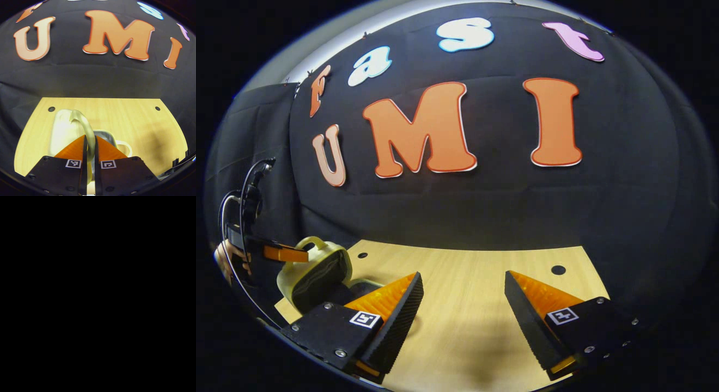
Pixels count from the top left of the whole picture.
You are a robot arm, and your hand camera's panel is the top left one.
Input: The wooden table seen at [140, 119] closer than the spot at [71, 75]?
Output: Yes
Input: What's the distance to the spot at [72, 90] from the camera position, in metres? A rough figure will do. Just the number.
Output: 0.60
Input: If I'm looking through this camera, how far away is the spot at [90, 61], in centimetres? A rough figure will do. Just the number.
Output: 47
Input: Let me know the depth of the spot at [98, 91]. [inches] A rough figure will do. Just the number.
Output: 24
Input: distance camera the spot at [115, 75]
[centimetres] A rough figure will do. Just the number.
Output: 52
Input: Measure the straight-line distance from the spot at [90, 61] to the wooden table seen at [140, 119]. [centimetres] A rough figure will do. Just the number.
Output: 49
